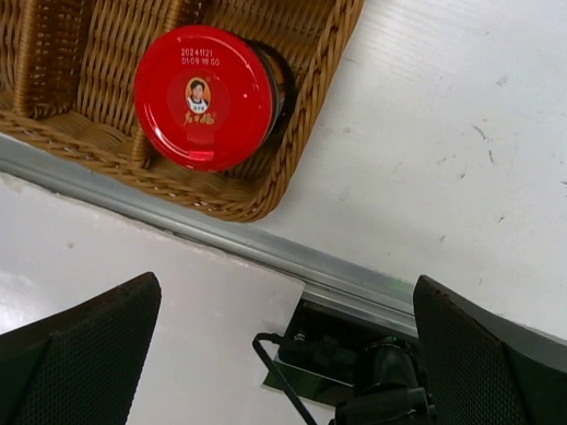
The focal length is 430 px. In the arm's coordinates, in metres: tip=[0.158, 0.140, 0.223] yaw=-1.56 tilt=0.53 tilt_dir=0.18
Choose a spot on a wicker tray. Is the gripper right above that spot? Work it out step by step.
Wicker tray: pixel (51, 42)
Where the gripper would land: (321, 162)
Gap right in the image ≈ -0.184 m
Gap up in the image ≈ 0.088 m
Image right, in the arm's axes = (cos(yaw), sin(yaw)) = (cos(-1.56), sin(-1.56)) = (0.011, -1.000)
Image up, in the arm's axes = (-sin(yaw), cos(yaw)) = (1.000, 0.011)
Move = gap right * image right + gap up * image up = -0.184 * (0.011, -1.000) + 0.088 * (1.000, 0.011) = (0.086, 0.185) m
Target = tip + move = (0.158, 0.140) + (0.086, 0.185) = (0.244, 0.325) m
Distance to move = sqrt(0.086^2 + 0.185^2) = 0.204 m
Lined up (within 0.02 m)? 0.204 >= 0.02, so no
